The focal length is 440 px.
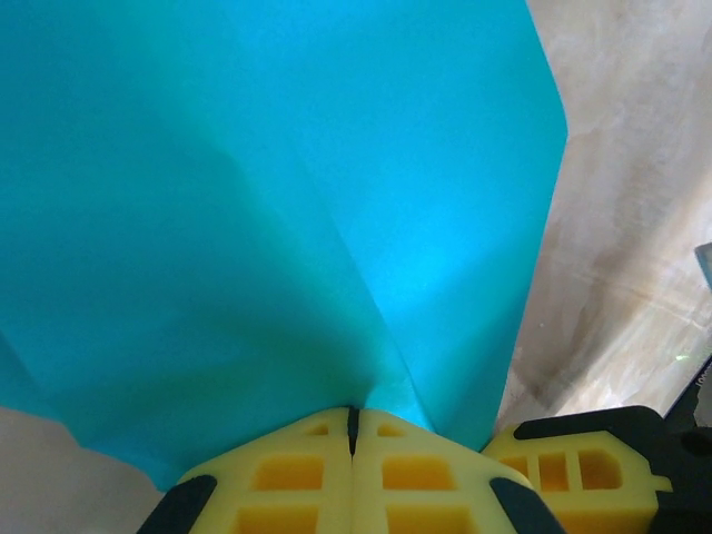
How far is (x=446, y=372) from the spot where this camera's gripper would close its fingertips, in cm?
2.7

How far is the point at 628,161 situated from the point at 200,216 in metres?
0.127

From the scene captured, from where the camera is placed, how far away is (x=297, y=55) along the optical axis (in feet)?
0.198

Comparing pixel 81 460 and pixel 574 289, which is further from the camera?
pixel 574 289

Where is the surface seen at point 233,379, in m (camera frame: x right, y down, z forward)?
(-0.019, 0.018, 0.072)

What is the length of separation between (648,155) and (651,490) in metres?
0.096

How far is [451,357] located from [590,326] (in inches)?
3.16

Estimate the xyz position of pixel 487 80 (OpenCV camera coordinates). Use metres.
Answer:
(0.026, -0.036, 0.082)

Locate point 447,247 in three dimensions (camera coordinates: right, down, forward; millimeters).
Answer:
(21, -5, 91)

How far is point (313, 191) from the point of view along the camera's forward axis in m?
0.070

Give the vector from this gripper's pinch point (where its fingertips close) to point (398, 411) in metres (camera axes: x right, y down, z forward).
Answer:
(0.011, -0.002, 0.007)

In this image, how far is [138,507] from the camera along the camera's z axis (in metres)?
0.071

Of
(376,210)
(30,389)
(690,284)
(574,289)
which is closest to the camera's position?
(30,389)

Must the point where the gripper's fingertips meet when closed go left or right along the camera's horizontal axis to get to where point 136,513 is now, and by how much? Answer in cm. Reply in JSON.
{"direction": "left", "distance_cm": 3.6}

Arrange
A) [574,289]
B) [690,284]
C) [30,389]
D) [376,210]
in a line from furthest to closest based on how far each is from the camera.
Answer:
[690,284], [574,289], [376,210], [30,389]

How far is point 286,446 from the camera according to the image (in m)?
0.073

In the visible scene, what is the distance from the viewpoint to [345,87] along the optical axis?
66 millimetres

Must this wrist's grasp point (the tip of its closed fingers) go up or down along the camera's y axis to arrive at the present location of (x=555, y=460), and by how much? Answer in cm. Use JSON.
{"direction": "down", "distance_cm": 1.9}

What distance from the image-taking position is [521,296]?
0.378 feet

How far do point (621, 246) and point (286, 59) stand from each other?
135 millimetres

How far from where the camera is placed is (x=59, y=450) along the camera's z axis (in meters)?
0.060

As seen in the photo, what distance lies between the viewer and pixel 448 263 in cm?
9.3

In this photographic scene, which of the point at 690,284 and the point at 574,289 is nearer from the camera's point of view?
the point at 574,289

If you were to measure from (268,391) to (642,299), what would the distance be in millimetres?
169

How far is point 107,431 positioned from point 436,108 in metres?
0.074

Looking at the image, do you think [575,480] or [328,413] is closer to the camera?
[328,413]

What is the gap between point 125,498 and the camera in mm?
69
